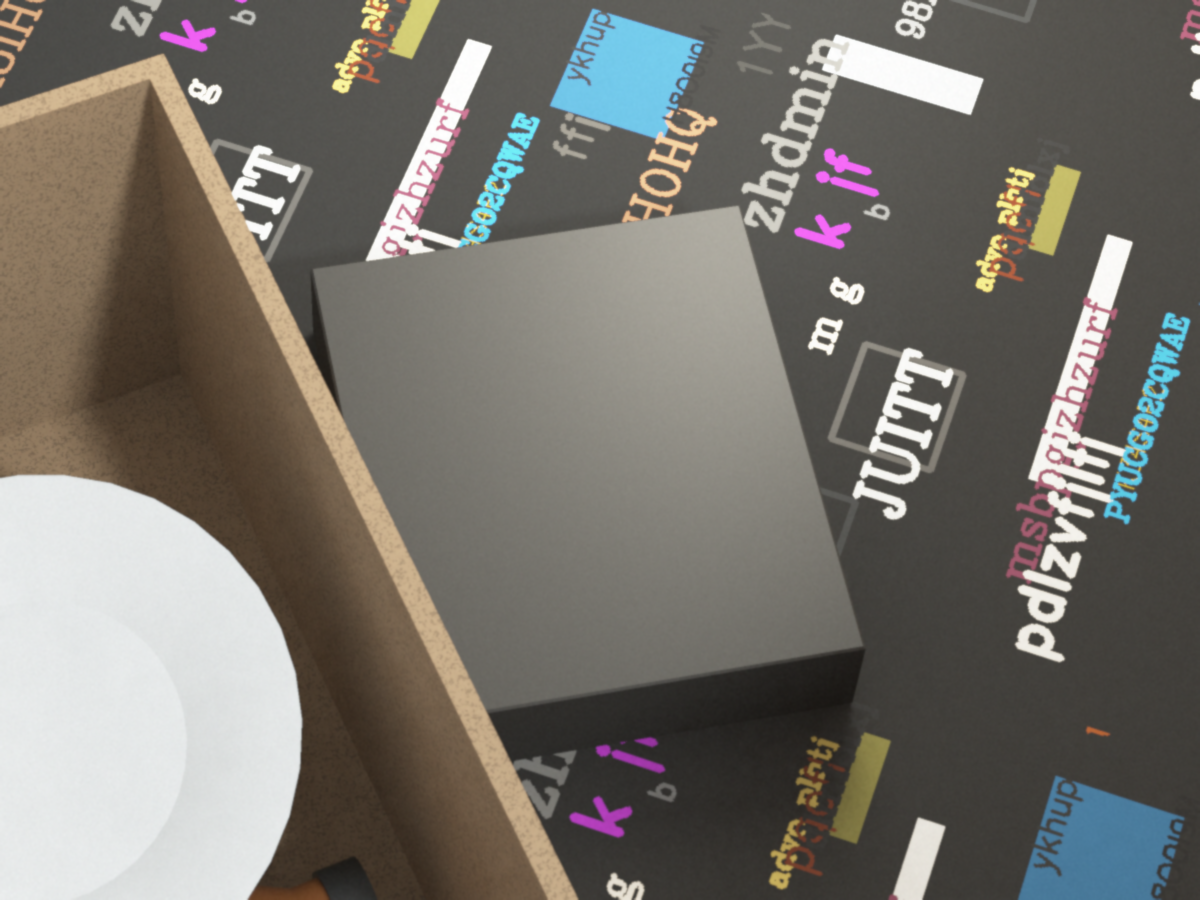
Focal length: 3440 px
Report the depth value at the spot at pixel (528, 150). Give it in centimetres.
123.7 cm

Report the depth value at the box at (598, 476). Give it in centimetres.
112.3 cm

Report the depth value at the spot at pixel (439, 329). Give it in centimetres.
114.9 cm

Report the depth value at the spot at pixel (472, 475). Give it in centimetres.
112.0 cm

Report the depth value at the spot at pixel (537, 769). Give it in centimetres.
111.1 cm

Report the depth value at the spot at pixel (264, 647). Give it in centimetres.
100.7 cm

